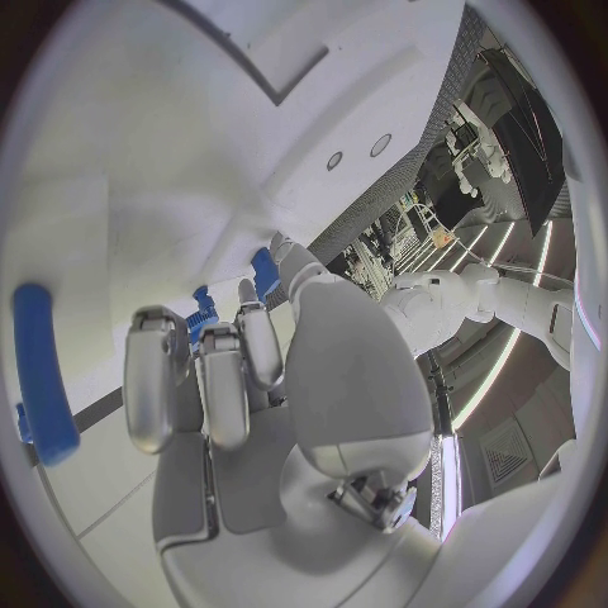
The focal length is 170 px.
The picture puts pixel column 359, row 189 at a depth of 7 inches.
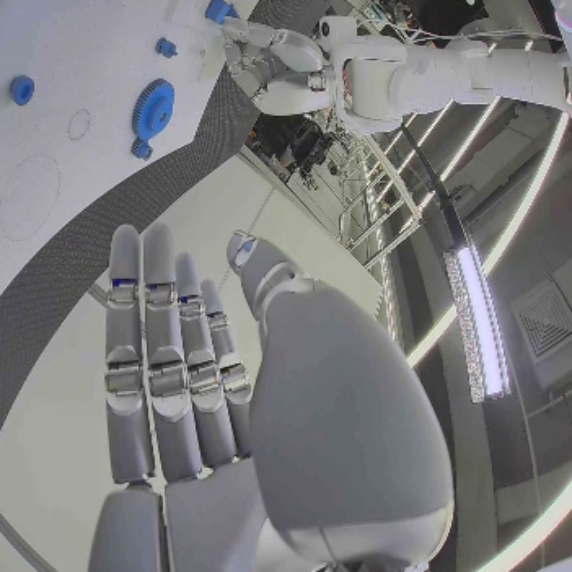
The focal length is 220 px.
The picture puts pixel column 404, row 279 at a depth of 109 inches.
